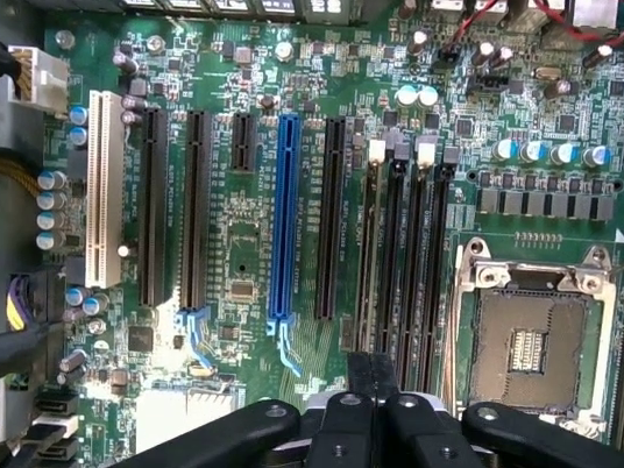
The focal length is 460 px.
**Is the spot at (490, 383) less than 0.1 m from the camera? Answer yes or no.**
no

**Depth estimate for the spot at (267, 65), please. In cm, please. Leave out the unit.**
20.6

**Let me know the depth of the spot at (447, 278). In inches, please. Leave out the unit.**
8.2

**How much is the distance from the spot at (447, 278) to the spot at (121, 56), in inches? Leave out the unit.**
6.8

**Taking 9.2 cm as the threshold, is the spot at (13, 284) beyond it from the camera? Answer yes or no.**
yes

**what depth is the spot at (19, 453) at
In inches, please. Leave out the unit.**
8.0

